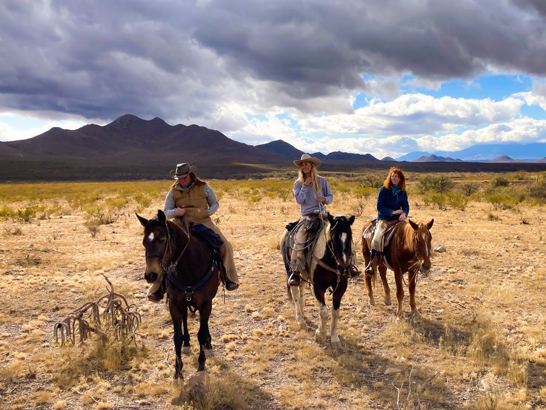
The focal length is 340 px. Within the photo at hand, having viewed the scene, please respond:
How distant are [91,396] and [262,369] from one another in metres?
2.22

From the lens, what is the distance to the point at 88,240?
1274 centimetres

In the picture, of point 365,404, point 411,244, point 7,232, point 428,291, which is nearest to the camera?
point 365,404

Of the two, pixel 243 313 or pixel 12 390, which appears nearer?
pixel 12 390

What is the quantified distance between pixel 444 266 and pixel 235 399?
7590mm

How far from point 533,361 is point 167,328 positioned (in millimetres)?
5873

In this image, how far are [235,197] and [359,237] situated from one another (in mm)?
17583

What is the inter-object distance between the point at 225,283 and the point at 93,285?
4.68m

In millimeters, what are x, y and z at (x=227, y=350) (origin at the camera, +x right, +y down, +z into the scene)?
(-739, 2351, 5414)

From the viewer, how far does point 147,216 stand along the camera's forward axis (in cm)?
1858

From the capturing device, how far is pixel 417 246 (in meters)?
5.84

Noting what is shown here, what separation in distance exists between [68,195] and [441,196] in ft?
102

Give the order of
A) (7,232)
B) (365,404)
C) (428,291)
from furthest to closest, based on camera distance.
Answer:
(7,232) → (428,291) → (365,404)

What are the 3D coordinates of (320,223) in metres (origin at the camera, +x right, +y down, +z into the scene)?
(0.84, 0.33, 5.89)

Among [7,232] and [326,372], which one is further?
[7,232]

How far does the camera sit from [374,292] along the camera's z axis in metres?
7.95

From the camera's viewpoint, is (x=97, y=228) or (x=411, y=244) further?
(x=97, y=228)

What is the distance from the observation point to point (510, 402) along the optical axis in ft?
13.2

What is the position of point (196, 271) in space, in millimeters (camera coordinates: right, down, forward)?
(-1037, 894, 4531)

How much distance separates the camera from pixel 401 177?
6789mm

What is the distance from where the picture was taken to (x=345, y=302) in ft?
24.2

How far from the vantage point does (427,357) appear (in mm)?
5156

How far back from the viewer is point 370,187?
1208 inches
